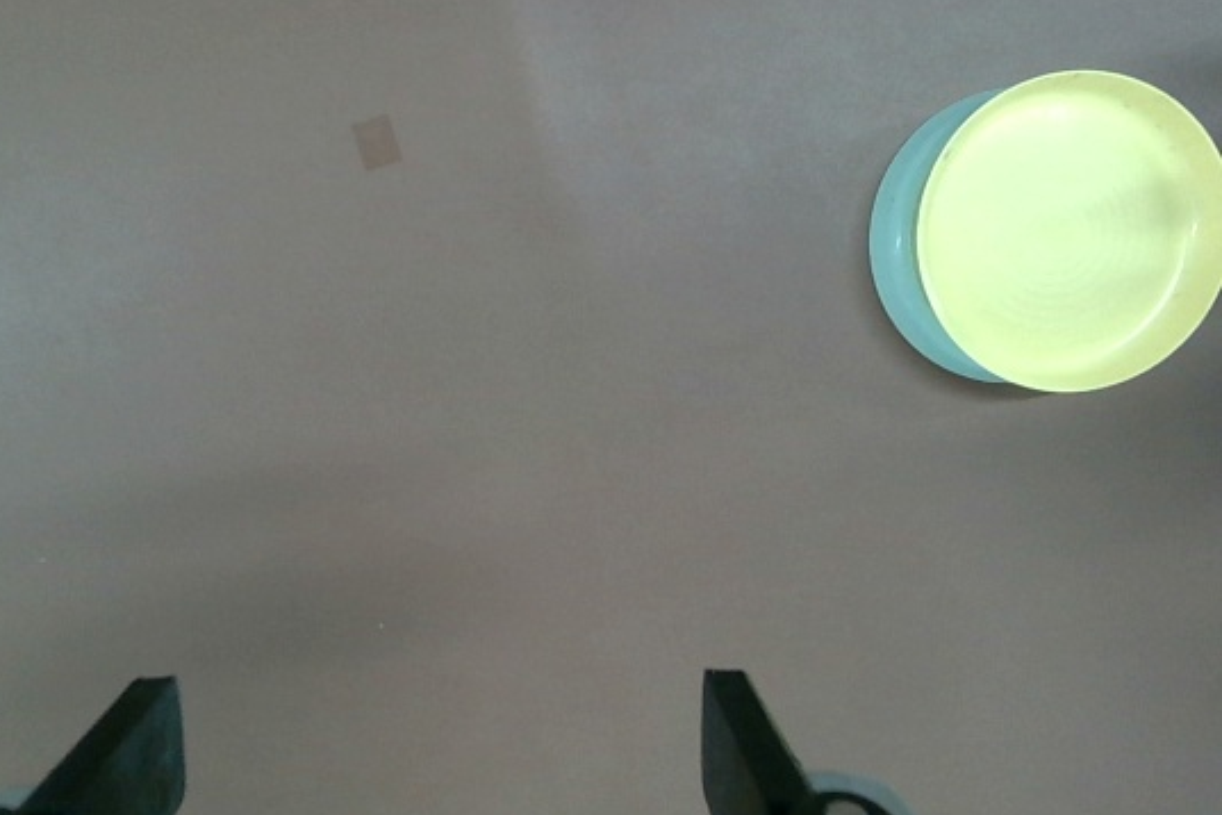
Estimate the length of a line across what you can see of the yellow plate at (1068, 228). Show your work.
Physical size: about 18.2 cm
Opposite edges: (1045, 76), (1045, 392)
Size in the image = 392 - 76 = 316 px
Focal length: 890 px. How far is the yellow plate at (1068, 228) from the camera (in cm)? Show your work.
Distance = focal length * physical size / size in the image = 890 * 18.2 / 316 = 51.3 cm
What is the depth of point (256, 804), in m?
0.582
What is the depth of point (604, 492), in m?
0.558
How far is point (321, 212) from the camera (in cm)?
54.3
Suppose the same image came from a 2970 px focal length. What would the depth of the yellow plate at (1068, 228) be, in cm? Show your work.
Distance = focal length * physical size / size in the image = 2970 * 18.2 / 316 = 171.1 cm
